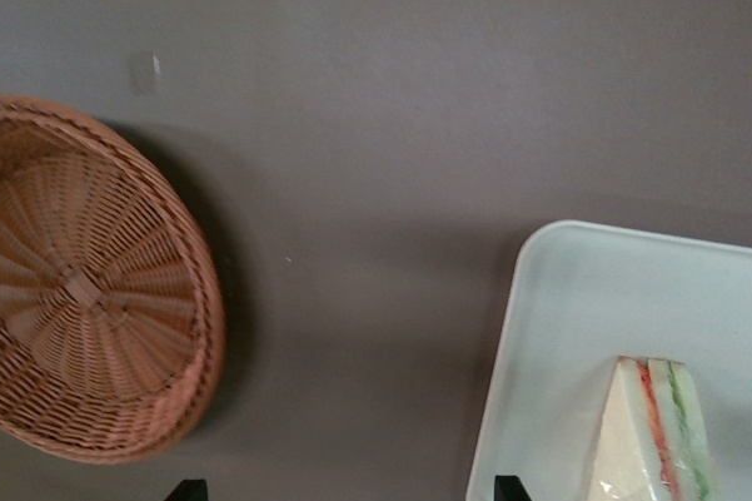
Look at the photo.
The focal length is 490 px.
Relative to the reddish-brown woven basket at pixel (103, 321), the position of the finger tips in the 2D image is lower.
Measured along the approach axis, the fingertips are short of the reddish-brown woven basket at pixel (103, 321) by 10 inches.
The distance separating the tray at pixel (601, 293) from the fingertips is 10 inches.
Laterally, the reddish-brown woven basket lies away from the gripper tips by 9 inches to the left.
